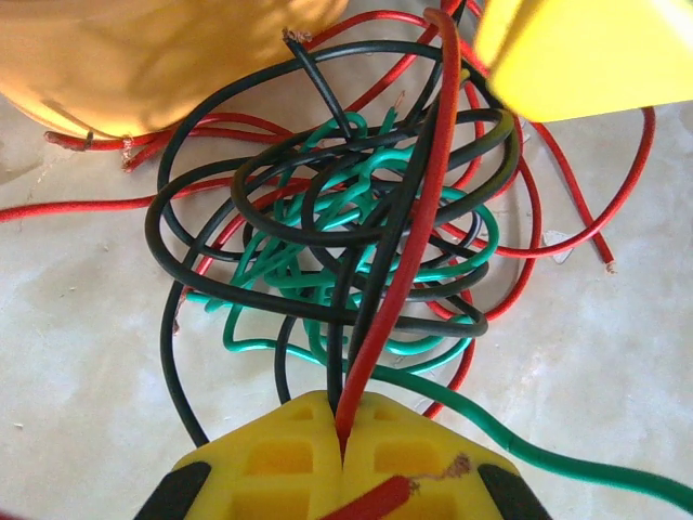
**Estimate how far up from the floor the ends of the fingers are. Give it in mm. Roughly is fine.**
43 mm

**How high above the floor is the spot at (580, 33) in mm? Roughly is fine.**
95 mm

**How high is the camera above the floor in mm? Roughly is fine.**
142 mm

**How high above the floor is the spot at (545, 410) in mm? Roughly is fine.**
0 mm

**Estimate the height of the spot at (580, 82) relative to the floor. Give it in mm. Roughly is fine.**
86 mm

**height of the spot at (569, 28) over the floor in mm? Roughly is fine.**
94 mm

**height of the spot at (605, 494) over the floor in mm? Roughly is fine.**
0 mm

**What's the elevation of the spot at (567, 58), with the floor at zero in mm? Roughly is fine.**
89 mm

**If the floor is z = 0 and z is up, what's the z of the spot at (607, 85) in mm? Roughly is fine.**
89 mm

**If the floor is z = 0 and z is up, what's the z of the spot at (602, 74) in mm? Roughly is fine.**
90 mm

